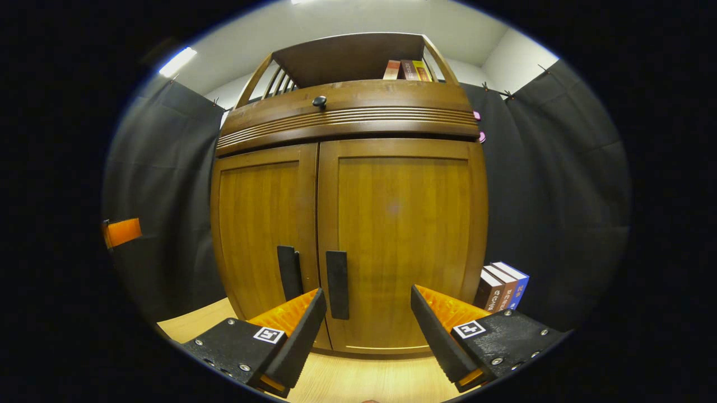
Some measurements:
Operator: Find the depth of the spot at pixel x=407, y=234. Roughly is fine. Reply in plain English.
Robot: The z-distance from the camera to the spot at pixel x=407, y=234 is 23 cm.
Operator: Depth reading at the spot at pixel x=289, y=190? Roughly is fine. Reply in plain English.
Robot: The distance between the lens and the spot at pixel x=289, y=190 is 25 cm.
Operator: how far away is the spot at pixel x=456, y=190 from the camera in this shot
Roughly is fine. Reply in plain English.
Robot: The spot at pixel x=456, y=190 appears at a camera distance of 22 cm.
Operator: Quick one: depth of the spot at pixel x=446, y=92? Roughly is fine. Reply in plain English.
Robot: From the lens, the spot at pixel x=446, y=92 is about 22 cm away.
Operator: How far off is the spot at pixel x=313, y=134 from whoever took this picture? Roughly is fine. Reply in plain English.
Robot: The spot at pixel x=313, y=134 sits 24 cm from the camera.
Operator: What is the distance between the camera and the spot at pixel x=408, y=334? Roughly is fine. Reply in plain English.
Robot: In this image, the depth of the spot at pixel x=408, y=334 is roughly 23 cm.
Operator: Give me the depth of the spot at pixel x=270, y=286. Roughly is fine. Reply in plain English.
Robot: The estimated depth of the spot at pixel x=270, y=286 from the camera is 25 cm.
